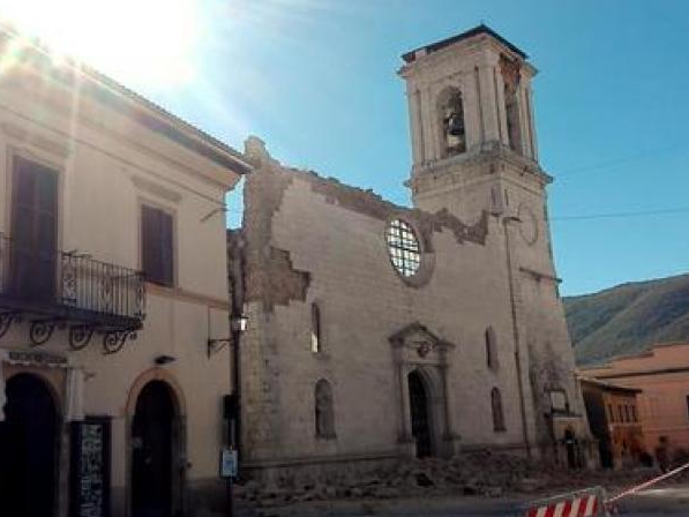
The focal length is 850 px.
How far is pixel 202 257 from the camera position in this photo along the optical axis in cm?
1502

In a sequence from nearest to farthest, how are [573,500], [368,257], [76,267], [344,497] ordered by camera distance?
[573,500]
[76,267]
[344,497]
[368,257]

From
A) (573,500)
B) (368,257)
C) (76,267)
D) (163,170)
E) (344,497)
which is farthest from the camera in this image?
(368,257)

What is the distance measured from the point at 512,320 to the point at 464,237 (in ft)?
14.1

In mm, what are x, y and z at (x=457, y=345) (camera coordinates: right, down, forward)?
(4168, 3212, 31501)

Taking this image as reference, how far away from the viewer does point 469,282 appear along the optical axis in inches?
1308

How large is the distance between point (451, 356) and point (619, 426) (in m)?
21.0

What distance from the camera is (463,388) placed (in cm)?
3107

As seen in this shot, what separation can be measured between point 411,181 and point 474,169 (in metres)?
3.25

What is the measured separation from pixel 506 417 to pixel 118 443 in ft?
74.8

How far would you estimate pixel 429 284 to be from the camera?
3098 cm

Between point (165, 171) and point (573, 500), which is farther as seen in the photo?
point (165, 171)

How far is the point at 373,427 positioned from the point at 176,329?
44.7 feet

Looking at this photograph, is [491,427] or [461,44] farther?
[461,44]

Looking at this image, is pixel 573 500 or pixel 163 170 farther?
pixel 163 170

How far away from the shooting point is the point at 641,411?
53526 millimetres

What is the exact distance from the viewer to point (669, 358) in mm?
53816

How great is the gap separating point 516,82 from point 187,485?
3080cm

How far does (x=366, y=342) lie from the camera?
2718 centimetres

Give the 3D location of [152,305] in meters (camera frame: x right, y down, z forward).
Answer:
(-3.04, 0.74, 13.45)

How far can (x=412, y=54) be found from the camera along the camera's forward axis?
40107mm

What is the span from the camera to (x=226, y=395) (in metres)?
15.1

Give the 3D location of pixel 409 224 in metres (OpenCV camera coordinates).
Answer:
(2.36, -1.24, 31.18)
